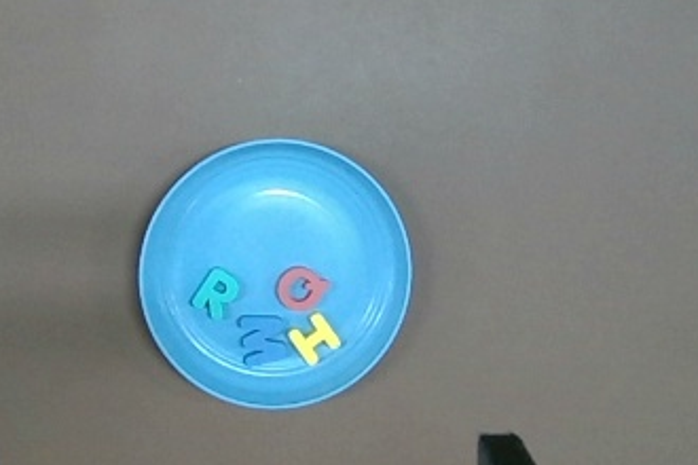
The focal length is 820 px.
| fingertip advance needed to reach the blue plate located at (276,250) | 44cm |
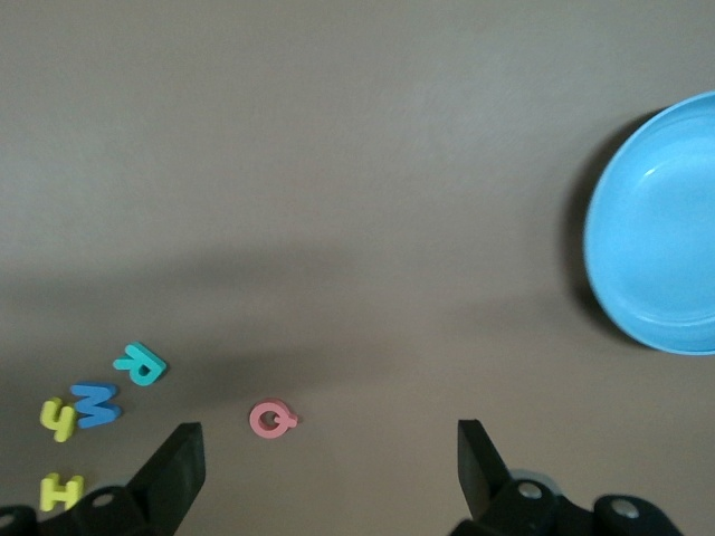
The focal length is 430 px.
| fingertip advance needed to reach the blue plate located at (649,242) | 18cm |
